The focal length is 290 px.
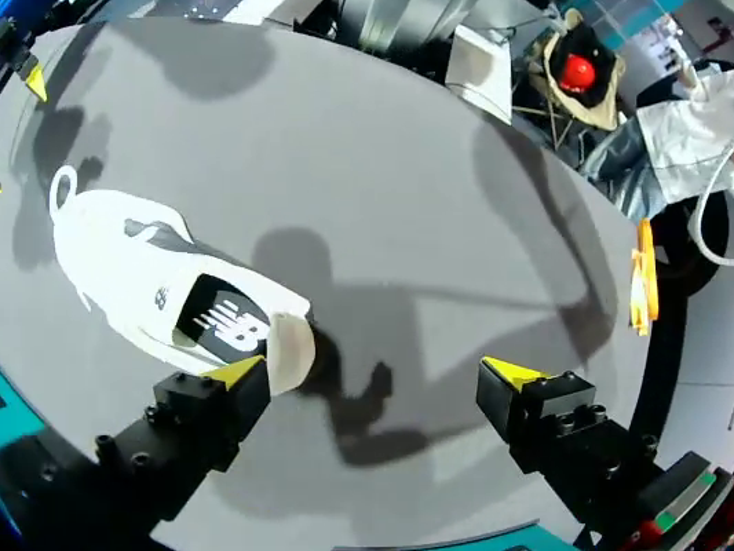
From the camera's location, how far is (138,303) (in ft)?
0.48

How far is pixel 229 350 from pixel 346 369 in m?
0.11

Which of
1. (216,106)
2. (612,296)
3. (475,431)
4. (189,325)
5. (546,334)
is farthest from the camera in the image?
(612,296)

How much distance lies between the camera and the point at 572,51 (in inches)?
36.73

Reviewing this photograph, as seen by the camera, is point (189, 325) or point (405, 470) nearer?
point (189, 325)

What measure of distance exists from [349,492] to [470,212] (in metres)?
0.35

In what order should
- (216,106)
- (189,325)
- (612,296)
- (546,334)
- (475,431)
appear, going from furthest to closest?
1. (612,296)
2. (546,334)
3. (475,431)
4. (216,106)
5. (189,325)

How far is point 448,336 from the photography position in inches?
11.70

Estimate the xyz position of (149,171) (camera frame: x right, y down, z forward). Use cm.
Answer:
(-23.4, -10.4, 23.1)

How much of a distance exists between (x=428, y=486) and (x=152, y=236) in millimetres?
376

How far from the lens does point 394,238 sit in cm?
29.1

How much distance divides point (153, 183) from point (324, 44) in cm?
26.9

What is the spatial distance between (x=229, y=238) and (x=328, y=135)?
0.15 meters

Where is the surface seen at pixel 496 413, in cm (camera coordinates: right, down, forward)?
(4.4, 4.9, 8.7)

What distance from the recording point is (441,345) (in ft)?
0.96

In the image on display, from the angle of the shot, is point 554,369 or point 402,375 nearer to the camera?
point 402,375

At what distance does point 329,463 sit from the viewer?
25.4cm

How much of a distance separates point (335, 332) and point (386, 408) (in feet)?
0.31

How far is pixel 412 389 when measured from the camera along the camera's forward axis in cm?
28.3

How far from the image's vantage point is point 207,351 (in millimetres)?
195

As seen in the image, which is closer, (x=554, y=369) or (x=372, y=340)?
(x=372, y=340)

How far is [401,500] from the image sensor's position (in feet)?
0.87

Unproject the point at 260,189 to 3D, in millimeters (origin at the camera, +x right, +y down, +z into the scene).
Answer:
(-104, -82, 262)
